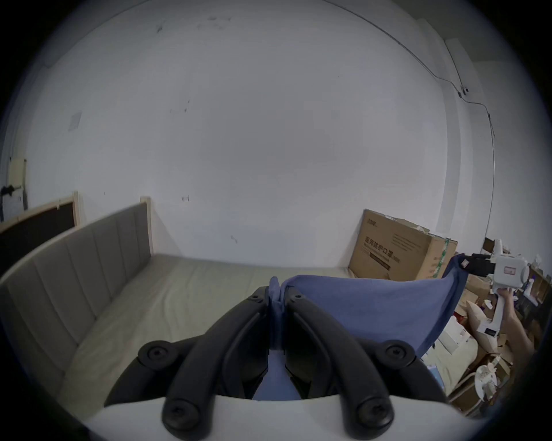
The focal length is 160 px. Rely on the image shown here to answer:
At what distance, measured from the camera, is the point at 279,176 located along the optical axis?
96.4 cm

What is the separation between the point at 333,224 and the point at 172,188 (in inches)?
43.14

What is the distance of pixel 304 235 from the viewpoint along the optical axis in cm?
110.1

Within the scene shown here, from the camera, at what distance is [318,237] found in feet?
3.693

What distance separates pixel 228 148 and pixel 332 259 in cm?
106.4

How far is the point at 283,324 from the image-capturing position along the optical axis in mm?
89

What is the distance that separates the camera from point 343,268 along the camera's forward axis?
3.916 ft

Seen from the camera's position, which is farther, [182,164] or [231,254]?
[231,254]

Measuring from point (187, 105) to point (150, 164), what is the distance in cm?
42.2

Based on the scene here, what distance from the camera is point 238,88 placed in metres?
0.757

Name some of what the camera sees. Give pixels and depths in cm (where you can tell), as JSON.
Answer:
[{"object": "grey padded headboard", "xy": [74, 254]}, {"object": "olive sheet", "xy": [185, 285], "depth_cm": 70.9}]

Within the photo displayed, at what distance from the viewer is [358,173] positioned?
3.422 ft

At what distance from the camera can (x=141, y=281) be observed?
2.043ft

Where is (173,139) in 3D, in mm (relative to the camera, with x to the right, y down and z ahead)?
(-613, -491, 776)

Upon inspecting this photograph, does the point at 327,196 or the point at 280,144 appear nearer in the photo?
the point at 280,144

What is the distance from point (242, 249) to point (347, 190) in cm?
82.2

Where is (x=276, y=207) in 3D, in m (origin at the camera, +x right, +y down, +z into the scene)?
(0.001, -0.088, 1.013)
